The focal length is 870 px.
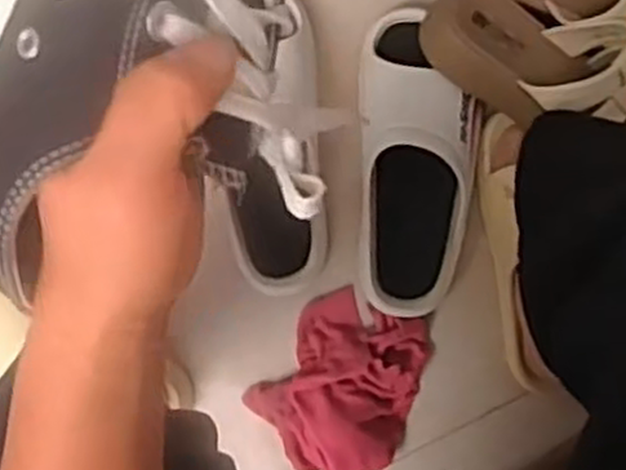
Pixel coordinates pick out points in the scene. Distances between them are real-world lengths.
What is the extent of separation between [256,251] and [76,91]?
0.547 meters

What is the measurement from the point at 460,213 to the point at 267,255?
175 millimetres

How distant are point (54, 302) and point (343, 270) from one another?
554mm

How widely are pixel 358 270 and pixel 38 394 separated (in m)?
0.541

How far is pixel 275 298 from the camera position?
2.660 ft

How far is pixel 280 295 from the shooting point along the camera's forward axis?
80.7 centimetres

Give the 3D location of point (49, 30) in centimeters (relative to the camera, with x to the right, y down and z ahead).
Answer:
(-7.1, -5.4, 24.2)

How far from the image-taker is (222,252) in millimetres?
790

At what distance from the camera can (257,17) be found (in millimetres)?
267

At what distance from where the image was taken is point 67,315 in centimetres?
26.8

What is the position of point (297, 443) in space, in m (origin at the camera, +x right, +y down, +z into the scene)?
(-0.014, 0.194, 0.795)

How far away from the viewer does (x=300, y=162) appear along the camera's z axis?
291 millimetres

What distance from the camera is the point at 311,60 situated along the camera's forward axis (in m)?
0.789

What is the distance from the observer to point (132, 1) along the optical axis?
24.3 centimetres

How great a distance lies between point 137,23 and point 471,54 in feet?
1.686

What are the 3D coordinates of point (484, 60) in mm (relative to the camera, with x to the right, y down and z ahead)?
(138, -138, 722)

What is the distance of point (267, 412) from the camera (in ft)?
2.656

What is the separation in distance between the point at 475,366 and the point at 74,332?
1.930ft
